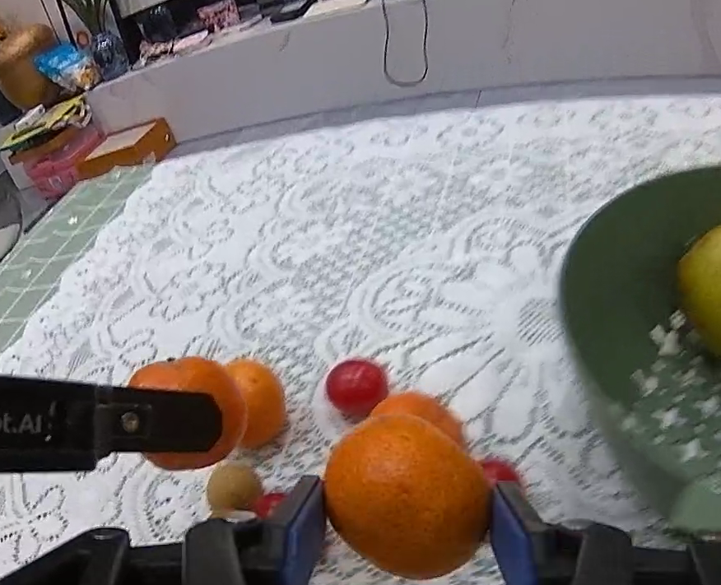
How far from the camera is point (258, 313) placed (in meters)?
0.416

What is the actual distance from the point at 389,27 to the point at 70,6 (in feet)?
4.347

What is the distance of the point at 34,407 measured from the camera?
0.108 meters

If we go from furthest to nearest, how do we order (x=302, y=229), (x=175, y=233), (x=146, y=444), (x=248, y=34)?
1. (x=248, y=34)
2. (x=175, y=233)
3. (x=302, y=229)
4. (x=146, y=444)

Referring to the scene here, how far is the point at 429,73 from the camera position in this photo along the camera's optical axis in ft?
5.693

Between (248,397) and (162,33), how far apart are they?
7.503ft

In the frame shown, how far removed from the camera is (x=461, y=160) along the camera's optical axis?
1.664ft

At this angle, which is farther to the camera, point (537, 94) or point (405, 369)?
point (537, 94)

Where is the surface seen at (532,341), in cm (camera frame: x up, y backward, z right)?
(-2.5, -32.0, 9.2)

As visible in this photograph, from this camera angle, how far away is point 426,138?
56.0 centimetres

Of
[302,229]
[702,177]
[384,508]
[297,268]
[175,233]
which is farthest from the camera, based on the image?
[175,233]

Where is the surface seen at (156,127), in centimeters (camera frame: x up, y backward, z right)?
(58.8, -205.3, -72.3)

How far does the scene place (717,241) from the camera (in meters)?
0.247

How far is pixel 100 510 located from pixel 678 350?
1.070ft

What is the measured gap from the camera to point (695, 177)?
26.2 centimetres

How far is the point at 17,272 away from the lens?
0.631 meters

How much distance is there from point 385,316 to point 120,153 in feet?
6.180

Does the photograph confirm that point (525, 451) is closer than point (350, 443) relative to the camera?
No

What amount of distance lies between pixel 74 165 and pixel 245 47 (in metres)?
0.791

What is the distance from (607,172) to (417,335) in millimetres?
210

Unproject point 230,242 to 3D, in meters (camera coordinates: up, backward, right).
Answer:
(0.043, -0.509, -0.109)

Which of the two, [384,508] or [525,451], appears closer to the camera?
[384,508]

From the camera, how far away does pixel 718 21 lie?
137.0 cm
